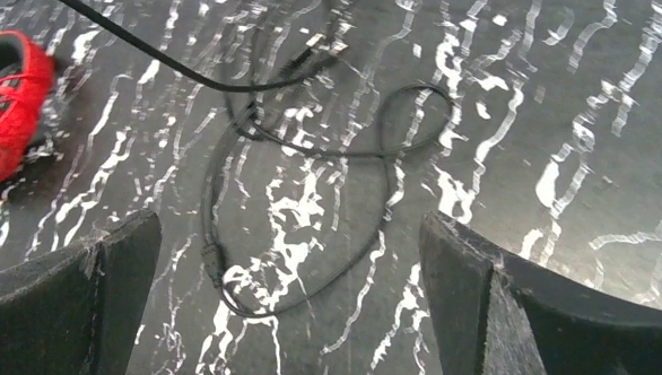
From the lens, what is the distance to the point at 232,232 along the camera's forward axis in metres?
0.383

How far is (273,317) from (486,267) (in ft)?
0.896

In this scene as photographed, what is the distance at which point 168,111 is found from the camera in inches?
17.57

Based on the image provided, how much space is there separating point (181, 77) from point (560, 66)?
32.0cm

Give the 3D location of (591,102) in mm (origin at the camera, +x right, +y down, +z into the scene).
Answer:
(158, -52, 300)

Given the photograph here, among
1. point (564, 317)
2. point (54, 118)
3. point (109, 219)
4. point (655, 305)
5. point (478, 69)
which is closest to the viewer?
point (564, 317)

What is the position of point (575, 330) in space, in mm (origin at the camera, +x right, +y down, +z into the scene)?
(31, 18, 65)

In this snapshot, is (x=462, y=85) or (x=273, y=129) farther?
(x=273, y=129)

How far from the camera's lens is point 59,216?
470 millimetres

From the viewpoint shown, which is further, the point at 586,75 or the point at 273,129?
the point at 273,129

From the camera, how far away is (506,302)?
86mm

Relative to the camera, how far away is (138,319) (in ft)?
0.427

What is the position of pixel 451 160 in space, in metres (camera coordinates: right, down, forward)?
(0.079, -0.018, 0.327)

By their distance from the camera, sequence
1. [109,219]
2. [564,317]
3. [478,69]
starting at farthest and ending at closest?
[109,219], [478,69], [564,317]

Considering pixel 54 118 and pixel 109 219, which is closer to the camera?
pixel 109 219

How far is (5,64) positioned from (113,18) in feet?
0.530

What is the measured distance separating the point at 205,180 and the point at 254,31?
140 millimetres

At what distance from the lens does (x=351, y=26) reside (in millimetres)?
388

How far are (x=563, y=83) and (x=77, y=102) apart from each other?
0.461m

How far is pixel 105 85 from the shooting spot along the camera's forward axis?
0.494m

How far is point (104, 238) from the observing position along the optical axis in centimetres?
11.2

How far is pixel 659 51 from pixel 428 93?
138 mm

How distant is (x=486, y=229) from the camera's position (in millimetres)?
307
